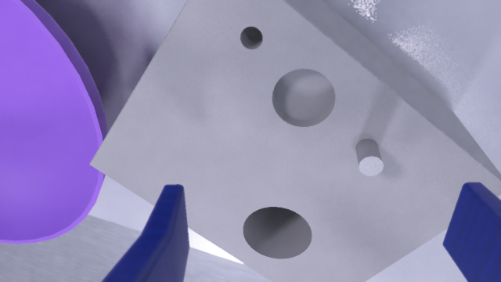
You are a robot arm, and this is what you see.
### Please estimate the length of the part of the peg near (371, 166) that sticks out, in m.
0.014

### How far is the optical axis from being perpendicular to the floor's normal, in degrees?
59

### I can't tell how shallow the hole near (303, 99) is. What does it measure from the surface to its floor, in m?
0.006

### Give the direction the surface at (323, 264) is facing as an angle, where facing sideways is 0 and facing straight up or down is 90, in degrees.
90

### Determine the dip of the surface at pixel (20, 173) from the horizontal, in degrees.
30

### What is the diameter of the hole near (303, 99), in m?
0.025

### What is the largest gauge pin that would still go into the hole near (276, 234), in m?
0.034

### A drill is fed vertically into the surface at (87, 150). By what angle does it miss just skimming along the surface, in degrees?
53

